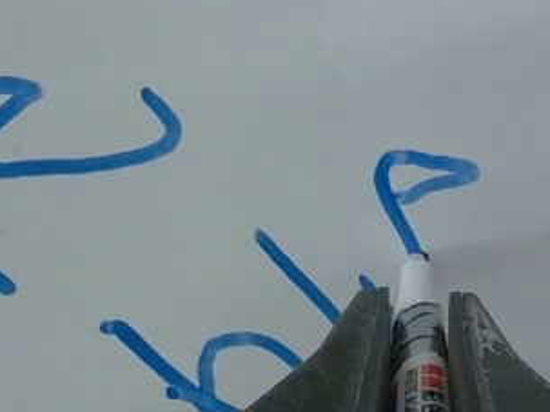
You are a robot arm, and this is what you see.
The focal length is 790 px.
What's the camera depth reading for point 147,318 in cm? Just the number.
18.6
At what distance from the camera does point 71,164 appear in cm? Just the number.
17.7
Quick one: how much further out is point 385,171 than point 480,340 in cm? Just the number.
6.5
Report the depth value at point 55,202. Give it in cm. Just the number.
17.9
